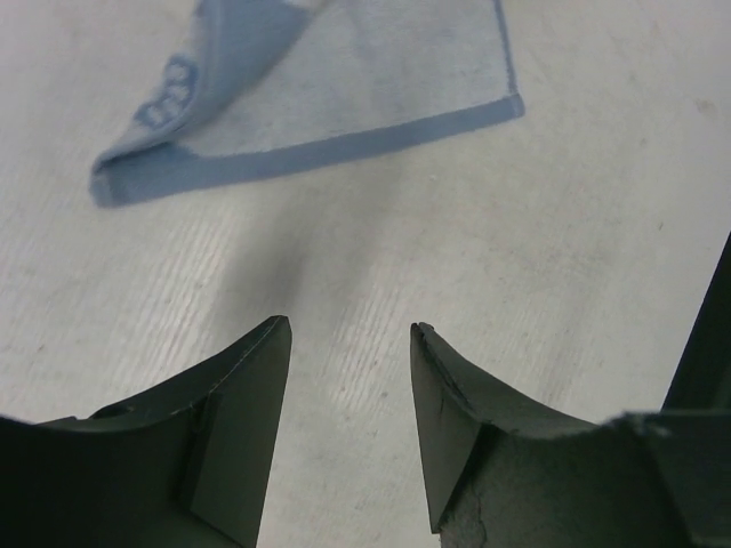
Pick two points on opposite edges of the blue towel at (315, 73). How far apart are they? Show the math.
Actual size ≈ 20.9 cm
Edge pixels: (142, 105), (506, 39)
Apparent size = √((506 - 142)² + (105 - 39)²) = 370 px
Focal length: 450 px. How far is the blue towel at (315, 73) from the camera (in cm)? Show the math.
Distance from the camera = focal length · actual size / apparent size = 450 · 20.9 / 370 = 25.4 cm
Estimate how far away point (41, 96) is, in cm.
21.2
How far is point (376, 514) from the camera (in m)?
0.268
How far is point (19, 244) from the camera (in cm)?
21.5
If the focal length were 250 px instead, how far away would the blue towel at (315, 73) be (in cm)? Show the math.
Distance from the camera = focal length · actual size / apparent size = 250 · 20.9 / 370 = 14.1 cm
